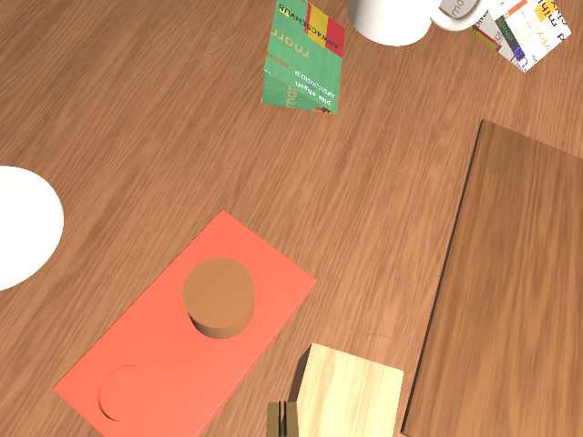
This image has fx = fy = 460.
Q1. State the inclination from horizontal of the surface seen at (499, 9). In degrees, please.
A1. 25

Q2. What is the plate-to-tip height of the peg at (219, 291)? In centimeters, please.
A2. 3.1

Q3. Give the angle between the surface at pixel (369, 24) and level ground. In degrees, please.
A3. 89

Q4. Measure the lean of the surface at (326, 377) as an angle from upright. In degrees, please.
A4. 90

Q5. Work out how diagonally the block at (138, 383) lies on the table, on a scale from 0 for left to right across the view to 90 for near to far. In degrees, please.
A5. 53

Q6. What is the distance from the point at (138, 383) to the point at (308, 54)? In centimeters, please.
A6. 25.6

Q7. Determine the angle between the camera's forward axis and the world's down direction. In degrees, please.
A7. 25

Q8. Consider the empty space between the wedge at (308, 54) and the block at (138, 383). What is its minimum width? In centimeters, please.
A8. 10.5

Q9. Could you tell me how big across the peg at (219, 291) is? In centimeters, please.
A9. 3.6

